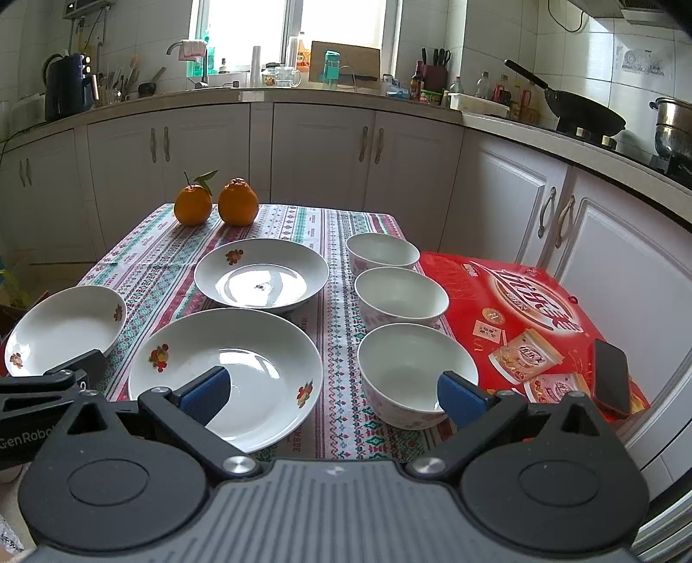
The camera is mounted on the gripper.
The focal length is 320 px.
What distance separates the wok @ (x=575, y=108) from the camera? Give it in inches. Just the number.
Answer:
25.1
More than 10 inches between the camera and the red box @ (x=532, y=312)? Yes or no?
Answer:
yes
What is the depth value of the spot at (x=543, y=173)? Give it in inches. Just the number.
Answer:
26.8
Order the spot at (x=104, y=136) and the spot at (x=75, y=341) by distance to the camera: which is closest?
Answer:
spot at (x=75, y=341)
